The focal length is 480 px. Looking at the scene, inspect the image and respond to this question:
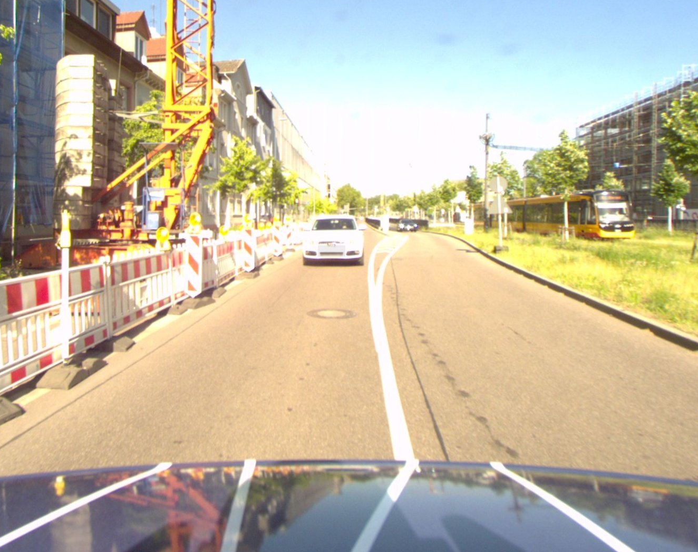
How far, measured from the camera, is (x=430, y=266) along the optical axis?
1662 cm

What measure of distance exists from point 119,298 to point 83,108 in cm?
611

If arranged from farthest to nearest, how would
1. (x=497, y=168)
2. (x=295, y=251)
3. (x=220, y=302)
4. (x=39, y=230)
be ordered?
(x=497, y=168)
(x=295, y=251)
(x=39, y=230)
(x=220, y=302)

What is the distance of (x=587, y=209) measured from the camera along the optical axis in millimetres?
35689

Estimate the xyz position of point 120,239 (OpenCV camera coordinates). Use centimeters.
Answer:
(-557, -84, 1081)

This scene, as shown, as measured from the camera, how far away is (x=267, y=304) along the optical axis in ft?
31.5

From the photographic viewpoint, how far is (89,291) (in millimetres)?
5001

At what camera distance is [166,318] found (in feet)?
24.3

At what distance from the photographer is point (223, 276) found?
10.5 meters

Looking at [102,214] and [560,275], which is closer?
[102,214]

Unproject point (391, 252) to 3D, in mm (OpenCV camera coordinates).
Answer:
(1729, -1133, 22887)

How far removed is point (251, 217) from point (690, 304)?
44186 mm

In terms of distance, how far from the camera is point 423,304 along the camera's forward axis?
9.81 m

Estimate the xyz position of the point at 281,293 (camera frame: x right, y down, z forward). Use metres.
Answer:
(-1.63, 0.39, 10.97)

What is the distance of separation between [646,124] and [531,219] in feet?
171

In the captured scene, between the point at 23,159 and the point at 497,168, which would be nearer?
the point at 23,159

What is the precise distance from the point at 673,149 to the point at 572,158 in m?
9.44

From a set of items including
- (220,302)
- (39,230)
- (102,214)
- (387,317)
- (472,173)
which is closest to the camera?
(387,317)

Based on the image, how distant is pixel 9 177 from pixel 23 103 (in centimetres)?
212

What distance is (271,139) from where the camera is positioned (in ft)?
184

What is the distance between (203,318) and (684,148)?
14.7 m

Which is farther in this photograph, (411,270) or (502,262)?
(502,262)

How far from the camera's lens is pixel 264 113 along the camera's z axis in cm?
4792
